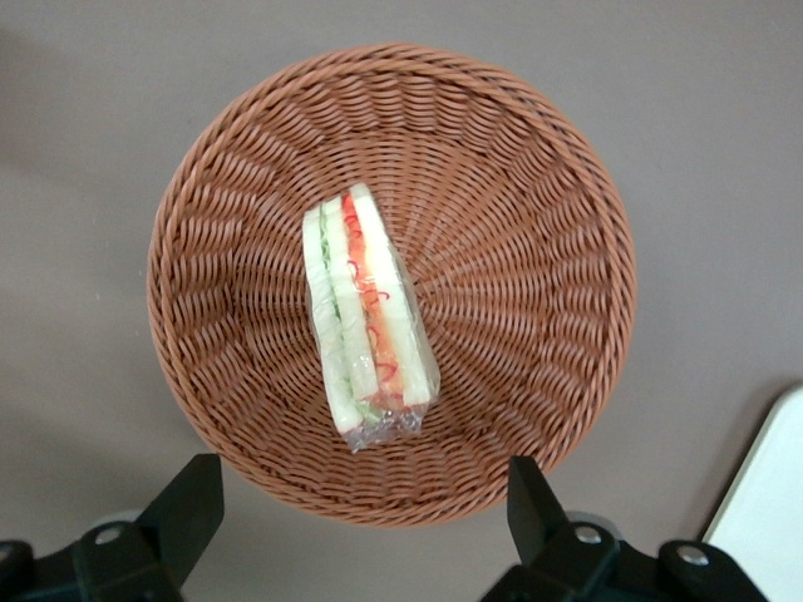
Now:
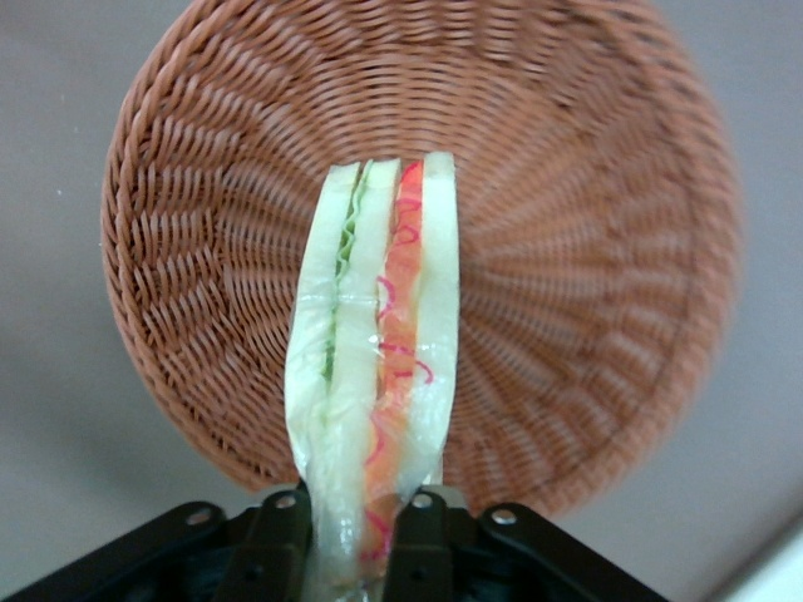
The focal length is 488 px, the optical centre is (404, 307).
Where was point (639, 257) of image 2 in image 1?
[564, 250]
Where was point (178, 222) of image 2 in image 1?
[206, 298]
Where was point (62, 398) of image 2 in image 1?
[116, 475]
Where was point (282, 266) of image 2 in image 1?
[293, 317]
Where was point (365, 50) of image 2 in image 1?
[328, 142]
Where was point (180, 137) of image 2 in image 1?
[200, 231]
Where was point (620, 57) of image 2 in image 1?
[509, 115]
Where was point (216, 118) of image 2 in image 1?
[224, 212]
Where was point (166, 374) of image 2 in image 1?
[215, 422]
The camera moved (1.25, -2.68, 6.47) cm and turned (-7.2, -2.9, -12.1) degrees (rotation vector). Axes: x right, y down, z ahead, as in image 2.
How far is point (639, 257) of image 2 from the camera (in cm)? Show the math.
Match in image 1: (564, 250)
Lens distortion: small
With the camera's turn undone = (564, 250) rotated by (7.2, 2.9, 12.1) degrees = (610, 225)
Shift in y = 225 - 257 = -32 px
Pixels from centre = 225 - 307 = -82 px
Depth = (focal length × move down - pixels from centre × move ahead) / shift = (488 × (-2.68) - (-82) × 6.47) / (-32) = (-1307.84 - (-530.54)) / (-32) = -777.3 / (-32) = 24.3 cm
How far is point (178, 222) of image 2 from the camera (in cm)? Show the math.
Match in image 1: (206, 298)
Lens distortion: small
With the camera's turn undone = (206, 298) rotated by (7.2, 2.9, 12.1) degrees = (244, 199)
Shift in x = 244 - 178 = 66 px
Pixels from centre = 244 - 404 = -160 px
Depth = (focal length × move right - pixels from centre × move ahead) / shift = (488 × 1.25 - (-160) × 6.47) / 66 = (610 - (-1035.2)) / 66 = 1645.2 / 66 = 24.9 cm
